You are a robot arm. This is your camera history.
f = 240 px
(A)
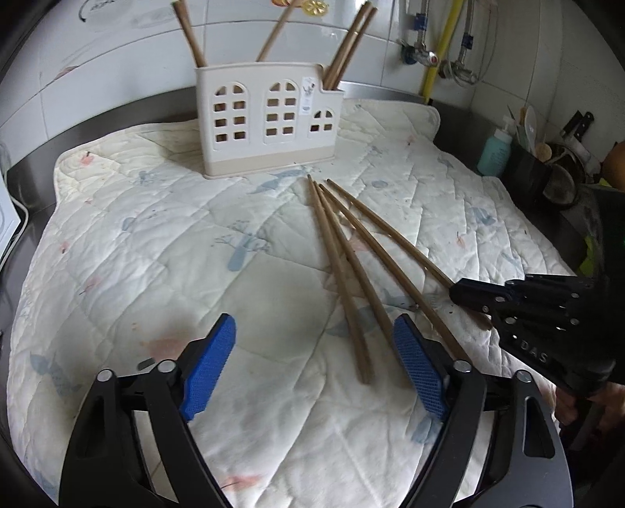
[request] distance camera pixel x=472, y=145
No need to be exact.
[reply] About 20in
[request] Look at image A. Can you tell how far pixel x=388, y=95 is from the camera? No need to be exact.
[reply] About 15in
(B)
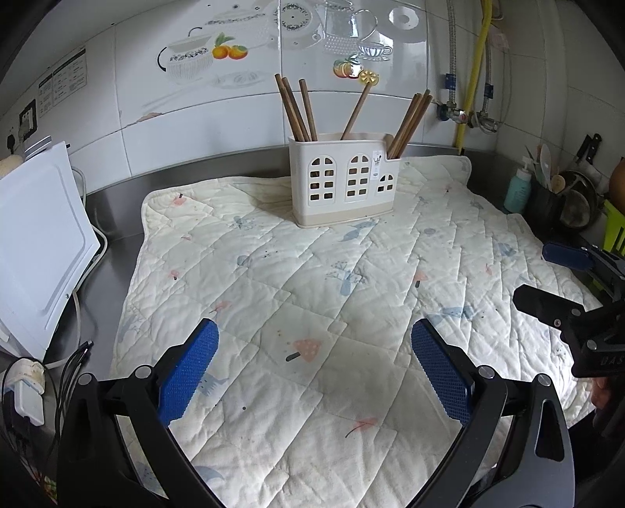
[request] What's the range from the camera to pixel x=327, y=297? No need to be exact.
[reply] About 11in
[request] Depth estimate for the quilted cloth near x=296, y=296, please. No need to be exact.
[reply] About 11in
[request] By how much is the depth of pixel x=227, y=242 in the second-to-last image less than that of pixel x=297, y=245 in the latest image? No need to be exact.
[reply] 6in
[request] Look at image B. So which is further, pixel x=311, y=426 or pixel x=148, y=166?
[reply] Pixel x=148, y=166
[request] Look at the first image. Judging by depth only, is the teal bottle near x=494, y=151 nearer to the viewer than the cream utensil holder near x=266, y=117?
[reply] No
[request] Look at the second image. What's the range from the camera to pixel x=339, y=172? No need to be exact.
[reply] About 14in
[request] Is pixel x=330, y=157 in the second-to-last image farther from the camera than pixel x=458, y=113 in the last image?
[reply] No
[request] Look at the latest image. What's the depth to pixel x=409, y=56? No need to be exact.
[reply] About 14in
